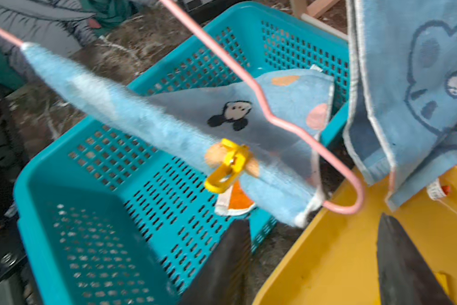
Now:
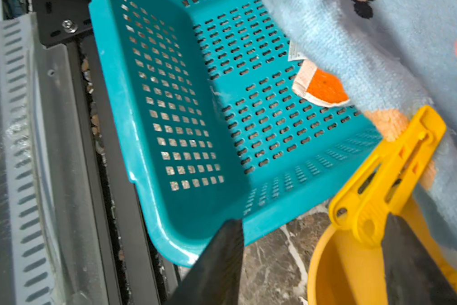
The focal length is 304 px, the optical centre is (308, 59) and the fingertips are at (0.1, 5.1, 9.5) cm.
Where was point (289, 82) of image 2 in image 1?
[213, 209]
